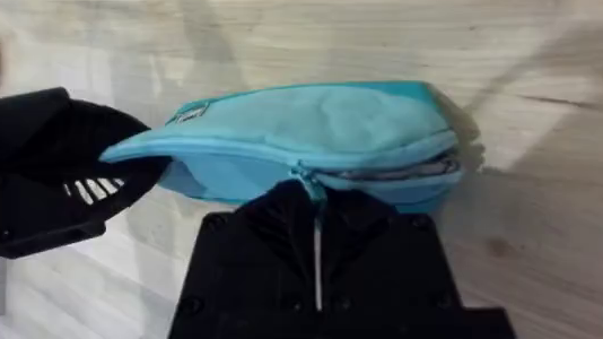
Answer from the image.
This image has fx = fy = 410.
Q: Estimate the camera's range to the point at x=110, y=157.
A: ~255 mm
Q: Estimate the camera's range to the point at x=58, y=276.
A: ~522 mm
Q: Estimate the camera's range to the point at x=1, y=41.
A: ~532 mm
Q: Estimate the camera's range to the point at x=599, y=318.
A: ~209 mm
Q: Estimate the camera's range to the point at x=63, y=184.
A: ~249 mm
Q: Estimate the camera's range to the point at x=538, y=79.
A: ~210 mm
